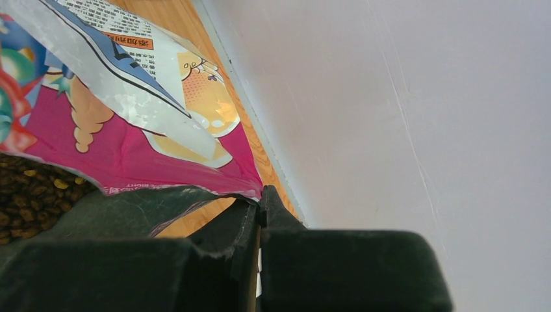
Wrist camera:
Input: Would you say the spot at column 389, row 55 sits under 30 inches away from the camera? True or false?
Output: True.
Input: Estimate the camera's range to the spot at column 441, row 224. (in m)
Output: 0.347 metres.
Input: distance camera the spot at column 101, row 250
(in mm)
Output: 34 millimetres.
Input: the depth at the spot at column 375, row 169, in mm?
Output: 371 millimetres.
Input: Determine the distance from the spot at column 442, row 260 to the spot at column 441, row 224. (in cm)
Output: 6.3 centimetres.
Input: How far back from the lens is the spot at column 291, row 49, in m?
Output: 0.364 metres.
